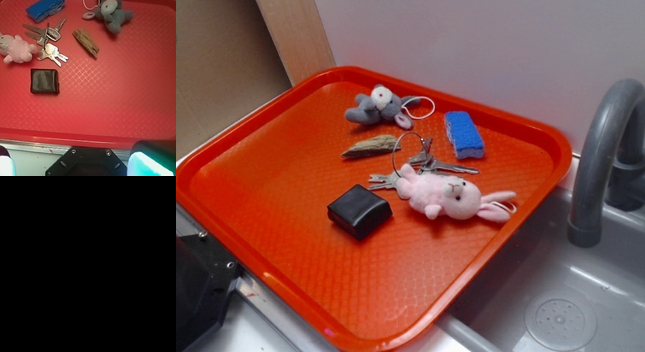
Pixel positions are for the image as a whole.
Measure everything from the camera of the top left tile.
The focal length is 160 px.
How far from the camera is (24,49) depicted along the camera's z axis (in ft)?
0.842

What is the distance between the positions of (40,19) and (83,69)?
4.97 inches

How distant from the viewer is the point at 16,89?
27.4 centimetres

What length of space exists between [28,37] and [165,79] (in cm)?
27.4

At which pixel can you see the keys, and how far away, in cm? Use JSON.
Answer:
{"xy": [46, 43], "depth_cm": 29.0}

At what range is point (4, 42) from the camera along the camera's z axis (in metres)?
0.256

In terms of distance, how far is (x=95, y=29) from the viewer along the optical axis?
1.011 ft

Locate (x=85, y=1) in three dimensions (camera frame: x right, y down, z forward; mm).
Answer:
(-4, -172, 316)

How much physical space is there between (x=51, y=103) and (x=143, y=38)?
0.217 metres

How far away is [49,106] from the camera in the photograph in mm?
275

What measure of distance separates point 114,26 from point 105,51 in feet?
0.149

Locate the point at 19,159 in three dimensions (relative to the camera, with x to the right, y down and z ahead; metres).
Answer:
(-0.124, 0.130, 0.258)

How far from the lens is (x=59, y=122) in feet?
0.894

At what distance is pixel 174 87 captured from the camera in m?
0.307

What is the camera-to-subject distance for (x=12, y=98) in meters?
0.270
